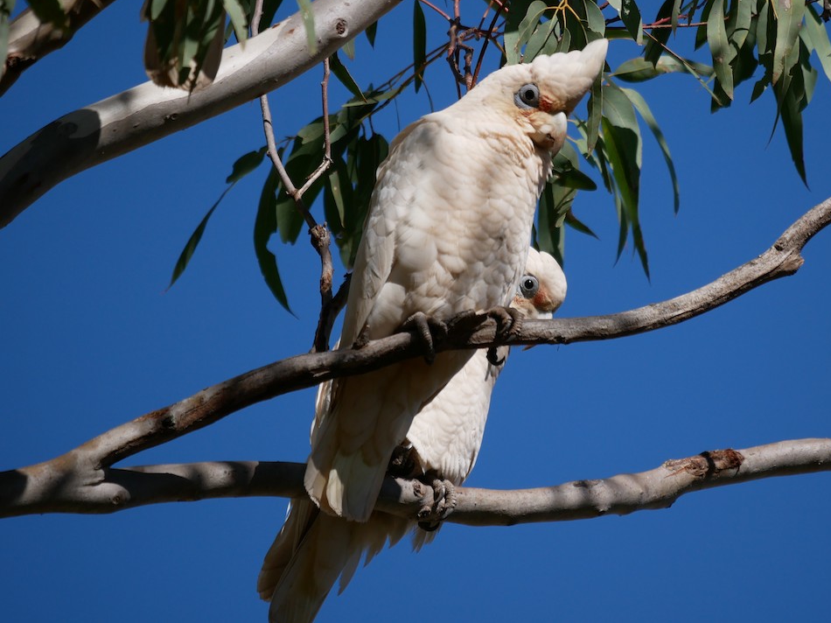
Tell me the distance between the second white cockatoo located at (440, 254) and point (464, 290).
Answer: In the real scene, the second white cockatoo located at (440, 254) and point (464, 290) are separated by 36 mm, point to point.
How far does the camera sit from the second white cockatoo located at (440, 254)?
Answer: The second white cockatoo located at (440, 254) appears at a camera distance of 1156 mm.
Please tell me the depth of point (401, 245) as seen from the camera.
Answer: From the look of it, point (401, 245) is 1155 mm from the camera.
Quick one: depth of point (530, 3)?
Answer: Measured from the camera, point (530, 3) is 1279 mm away.
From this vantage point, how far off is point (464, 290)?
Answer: In this image, the depth of point (464, 290) is roughly 1171 mm.
